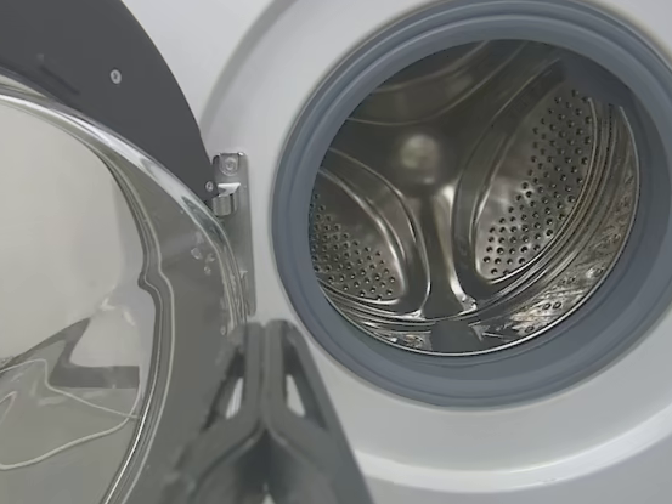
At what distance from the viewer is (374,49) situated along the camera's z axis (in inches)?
18.33

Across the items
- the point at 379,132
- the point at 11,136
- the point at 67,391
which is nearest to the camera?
the point at 11,136

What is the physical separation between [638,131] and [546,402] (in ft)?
0.790

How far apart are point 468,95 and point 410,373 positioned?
444 mm

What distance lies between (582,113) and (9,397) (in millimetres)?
793

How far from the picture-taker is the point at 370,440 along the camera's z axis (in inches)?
22.16

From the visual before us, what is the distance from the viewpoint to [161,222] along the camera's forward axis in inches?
13.73

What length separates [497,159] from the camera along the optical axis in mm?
869

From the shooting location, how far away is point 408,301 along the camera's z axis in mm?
929

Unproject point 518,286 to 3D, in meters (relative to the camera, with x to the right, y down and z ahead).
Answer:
(0.260, 0.050, 0.889)

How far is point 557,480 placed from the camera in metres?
0.552

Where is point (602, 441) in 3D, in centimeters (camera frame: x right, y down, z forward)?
(24.3, 17.4, 55.7)

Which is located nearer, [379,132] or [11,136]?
[11,136]

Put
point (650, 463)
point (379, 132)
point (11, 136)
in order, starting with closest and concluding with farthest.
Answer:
1. point (11, 136)
2. point (650, 463)
3. point (379, 132)

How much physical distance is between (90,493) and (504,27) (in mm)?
429

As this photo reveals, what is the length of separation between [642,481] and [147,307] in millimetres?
473

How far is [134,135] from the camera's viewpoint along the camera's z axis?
0.355 meters

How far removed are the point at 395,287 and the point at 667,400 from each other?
0.437 m

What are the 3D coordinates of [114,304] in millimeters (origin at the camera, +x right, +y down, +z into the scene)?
(-131, 30, 339)

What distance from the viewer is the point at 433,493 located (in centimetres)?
55.9

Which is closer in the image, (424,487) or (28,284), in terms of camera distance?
(28,284)

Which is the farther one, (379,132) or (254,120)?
(379,132)

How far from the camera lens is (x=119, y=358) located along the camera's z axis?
13.75 inches
